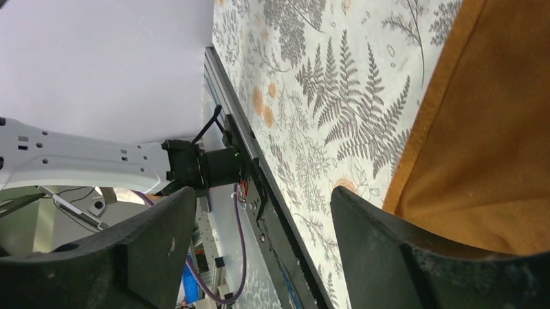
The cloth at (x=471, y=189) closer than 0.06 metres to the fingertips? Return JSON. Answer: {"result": false}
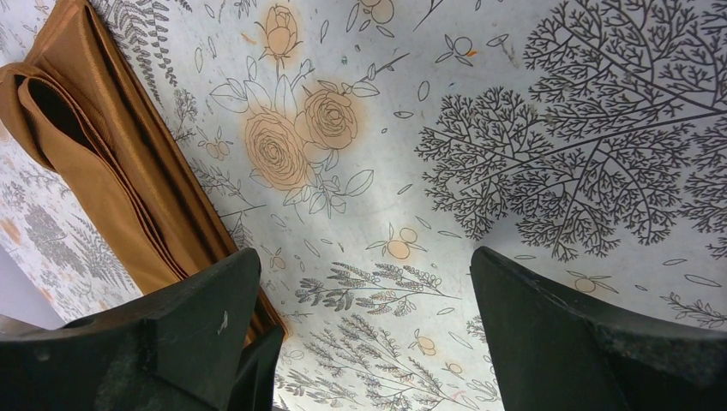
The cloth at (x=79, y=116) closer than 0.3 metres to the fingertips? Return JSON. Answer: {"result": true}
